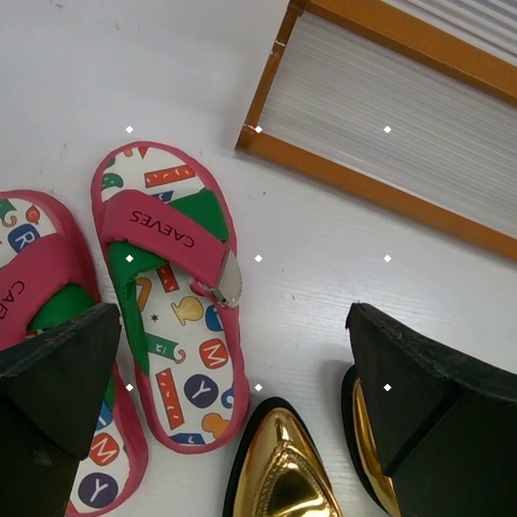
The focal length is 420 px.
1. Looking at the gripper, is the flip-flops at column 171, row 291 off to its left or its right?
Left
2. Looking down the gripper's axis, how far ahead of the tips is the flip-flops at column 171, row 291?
11.3 cm
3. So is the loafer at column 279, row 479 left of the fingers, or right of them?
Right
